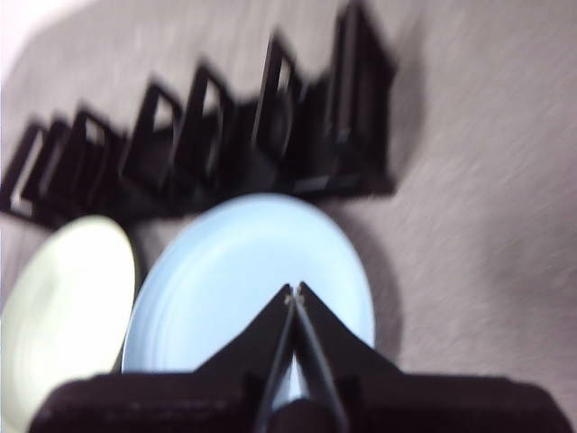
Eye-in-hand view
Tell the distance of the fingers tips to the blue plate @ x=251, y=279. About 6.9 in.
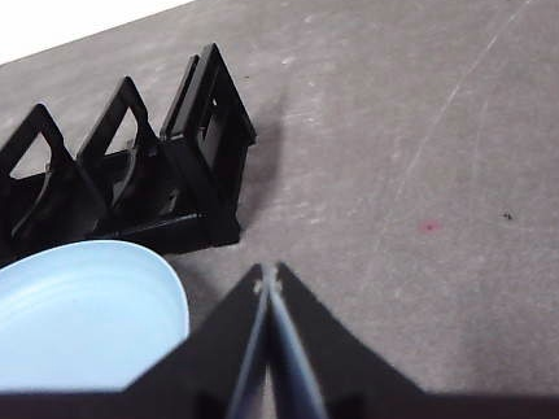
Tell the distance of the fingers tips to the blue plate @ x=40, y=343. About 9.3 in.
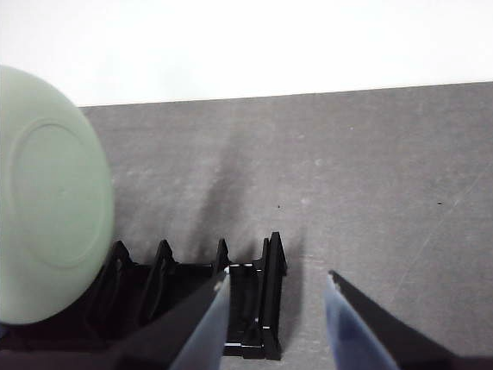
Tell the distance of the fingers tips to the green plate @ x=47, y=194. About 9.8 in.
